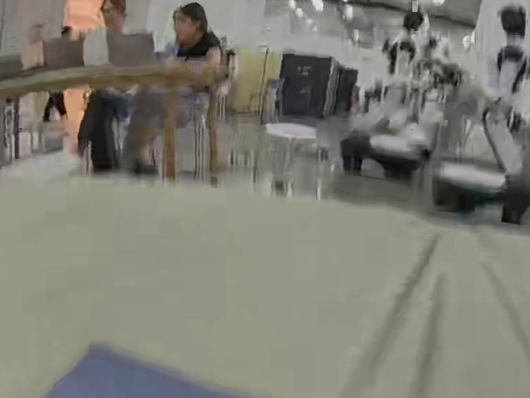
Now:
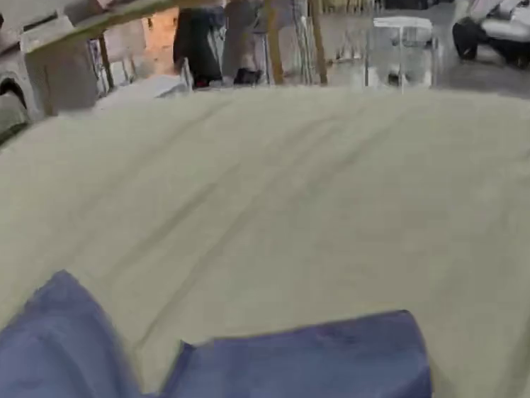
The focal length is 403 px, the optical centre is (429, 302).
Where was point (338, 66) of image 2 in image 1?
[230, 169]
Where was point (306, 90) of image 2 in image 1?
[194, 188]
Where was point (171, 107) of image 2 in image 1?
[68, 188]
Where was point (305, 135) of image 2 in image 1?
[180, 229]
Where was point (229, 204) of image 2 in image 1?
[106, 282]
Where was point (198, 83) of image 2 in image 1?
[97, 169]
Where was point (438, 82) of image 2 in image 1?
[323, 193]
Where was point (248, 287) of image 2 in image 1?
[112, 351]
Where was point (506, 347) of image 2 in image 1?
out of view
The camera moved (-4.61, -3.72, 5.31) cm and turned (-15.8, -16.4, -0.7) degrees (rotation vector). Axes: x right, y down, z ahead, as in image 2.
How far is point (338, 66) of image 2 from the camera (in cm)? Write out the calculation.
Same point in image 1: (230, 169)
Lens distortion: too large to triangulate
Depth by eye ≈ 272.5 cm
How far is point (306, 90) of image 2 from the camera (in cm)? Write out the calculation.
Same point in image 1: (194, 188)
Lens distortion: too large to triangulate
Depth by eye ≈ 70.1 cm
